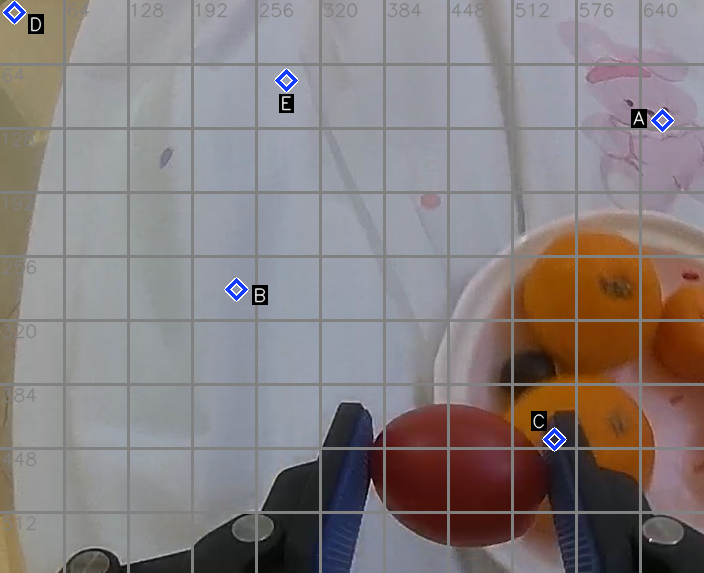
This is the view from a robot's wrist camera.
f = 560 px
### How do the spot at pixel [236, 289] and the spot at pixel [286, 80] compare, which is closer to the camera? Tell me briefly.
The spot at pixel [236, 289] is in front.

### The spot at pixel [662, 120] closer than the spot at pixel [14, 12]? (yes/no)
Yes.

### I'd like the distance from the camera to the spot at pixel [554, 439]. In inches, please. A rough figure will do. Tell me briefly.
About 4in.

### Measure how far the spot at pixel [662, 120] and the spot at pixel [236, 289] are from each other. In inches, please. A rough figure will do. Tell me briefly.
roughly 11in

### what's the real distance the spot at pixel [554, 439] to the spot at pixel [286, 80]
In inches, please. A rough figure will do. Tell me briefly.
Best guess: 11in.

